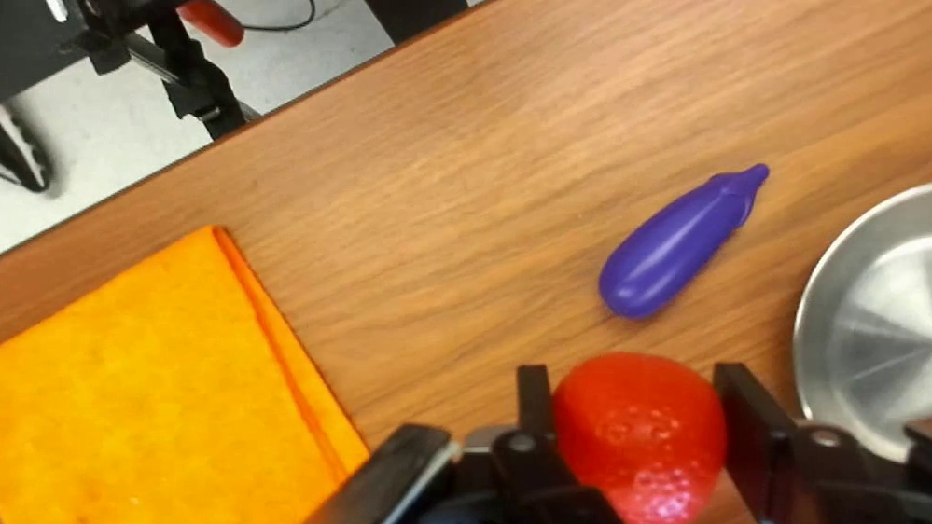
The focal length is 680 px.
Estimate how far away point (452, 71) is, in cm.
31.1
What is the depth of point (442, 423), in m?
0.320
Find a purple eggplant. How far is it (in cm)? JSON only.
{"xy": [664, 253], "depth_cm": 28.5}
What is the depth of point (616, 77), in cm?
30.7
